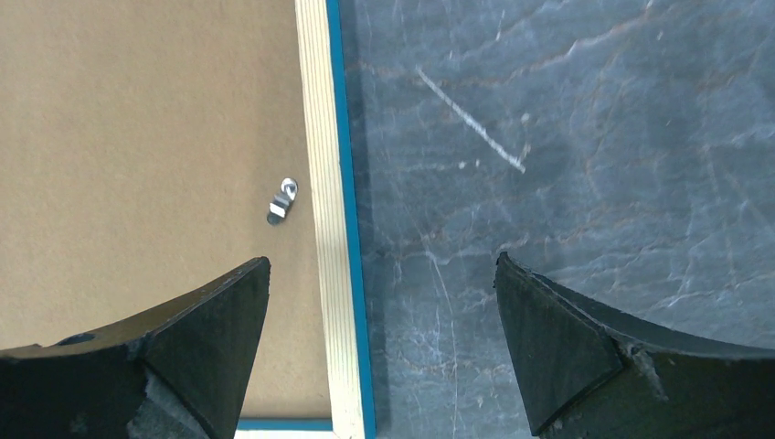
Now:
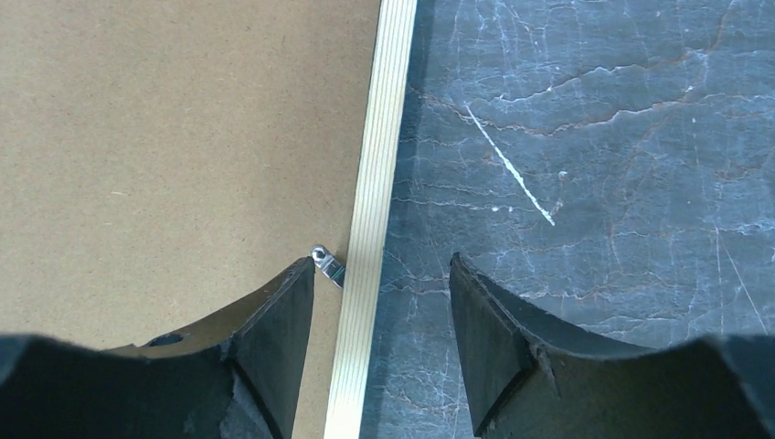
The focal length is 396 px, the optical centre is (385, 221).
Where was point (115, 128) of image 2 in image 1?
[122, 152]
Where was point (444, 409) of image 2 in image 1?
[443, 367]
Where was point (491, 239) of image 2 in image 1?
[462, 195]
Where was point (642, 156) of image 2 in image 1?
[609, 84]
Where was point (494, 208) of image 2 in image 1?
[461, 165]
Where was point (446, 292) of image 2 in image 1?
[427, 253]
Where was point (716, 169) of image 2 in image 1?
[694, 82]
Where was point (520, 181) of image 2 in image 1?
[483, 133]
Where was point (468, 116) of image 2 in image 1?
[422, 80]
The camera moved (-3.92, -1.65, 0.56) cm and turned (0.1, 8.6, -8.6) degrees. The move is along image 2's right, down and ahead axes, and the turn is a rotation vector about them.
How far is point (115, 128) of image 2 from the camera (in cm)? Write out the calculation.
Same point in image 1: (122, 152)
Lens distortion: small
With the camera's turn undone = (122, 152) rotated by (-0.1, -8.6, 8.6) degrees = (42, 96)
Shift in x = 42 - 115 = -73 px
Pixels from centre = 42 - 385 = -343 px
Depth = (focal length × move right - pixels from centre × move ahead) / shift = (396 × (-3.92) - (-343) × 0.56) / (-73) = (-1552.32 - (-192.08)) / (-73) = -1360.24 / (-73) = 18.6 cm
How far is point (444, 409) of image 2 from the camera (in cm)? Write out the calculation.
Same point in image 1: (443, 367)
Lens distortion: small
With the camera's turn undone = (443, 367) rotated by (-0.1, -8.6, 8.6) degrees = (361, 369)
Shift in x = 361 - 444 = -83 px
Pixels from centre = 361 - 385 = -24 px
Depth = (focal length × move right - pixels from centre × move ahead) / shift = (396 × (-3.92) - (-24) × 0.56) / (-83) = (-1552.32 - (-13.44)) / (-83) = -1538.88 / (-83) = 18.5 cm
